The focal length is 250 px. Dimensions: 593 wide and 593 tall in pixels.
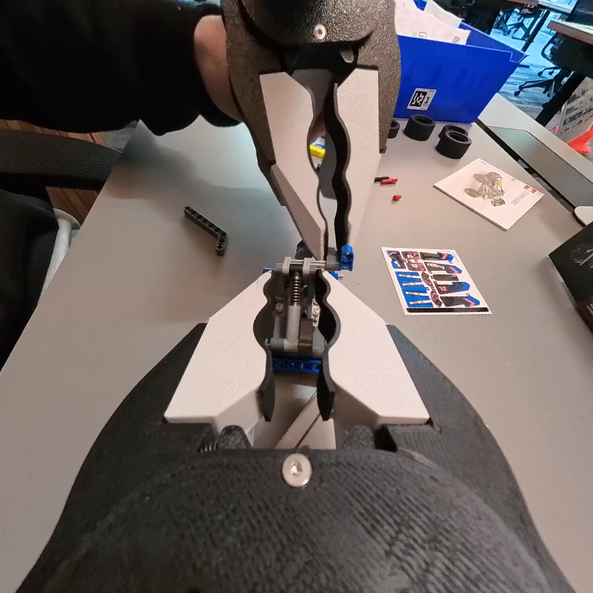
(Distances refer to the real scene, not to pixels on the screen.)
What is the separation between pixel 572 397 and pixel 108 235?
0.40m

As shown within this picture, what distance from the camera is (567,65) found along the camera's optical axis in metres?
1.45

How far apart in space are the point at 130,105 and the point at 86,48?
1.51 inches

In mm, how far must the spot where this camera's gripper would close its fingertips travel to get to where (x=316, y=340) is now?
44

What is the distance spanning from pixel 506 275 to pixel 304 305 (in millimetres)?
232

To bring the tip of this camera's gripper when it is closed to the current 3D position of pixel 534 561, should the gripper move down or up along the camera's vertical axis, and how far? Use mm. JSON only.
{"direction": "down", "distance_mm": 59}

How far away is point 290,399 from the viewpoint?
16.2 centimetres

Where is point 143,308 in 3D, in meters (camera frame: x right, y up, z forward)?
(-0.112, -0.009, 0.183)

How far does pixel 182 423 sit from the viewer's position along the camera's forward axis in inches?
2.43

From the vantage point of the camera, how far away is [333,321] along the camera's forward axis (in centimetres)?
9.8

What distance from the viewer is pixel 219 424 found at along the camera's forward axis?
63 millimetres

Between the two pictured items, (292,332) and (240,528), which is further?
(292,332)

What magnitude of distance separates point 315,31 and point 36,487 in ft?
0.86

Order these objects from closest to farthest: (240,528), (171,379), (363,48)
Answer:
(240,528) < (171,379) < (363,48)

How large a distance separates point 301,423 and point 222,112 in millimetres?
236

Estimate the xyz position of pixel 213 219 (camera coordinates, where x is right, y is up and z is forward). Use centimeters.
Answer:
(-8.2, 7.6, 24.5)

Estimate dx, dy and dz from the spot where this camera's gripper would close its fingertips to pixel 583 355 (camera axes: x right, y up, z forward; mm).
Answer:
(244, -65, 58)

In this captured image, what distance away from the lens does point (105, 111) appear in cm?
22.4

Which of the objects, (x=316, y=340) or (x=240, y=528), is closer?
(x=240, y=528)

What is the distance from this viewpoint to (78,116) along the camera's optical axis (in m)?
0.23

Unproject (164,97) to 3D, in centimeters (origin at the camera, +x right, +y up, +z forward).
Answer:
(-10.9, 16.5, 20.6)

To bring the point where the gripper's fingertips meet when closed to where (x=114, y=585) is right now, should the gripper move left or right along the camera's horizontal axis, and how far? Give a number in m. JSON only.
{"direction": "left", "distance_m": 0.027}

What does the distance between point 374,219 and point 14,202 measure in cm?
35.2

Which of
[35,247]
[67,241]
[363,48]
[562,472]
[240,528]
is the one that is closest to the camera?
[240,528]

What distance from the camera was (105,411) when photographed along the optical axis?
5.68 inches

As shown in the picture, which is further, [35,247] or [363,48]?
[35,247]

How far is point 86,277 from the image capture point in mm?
190
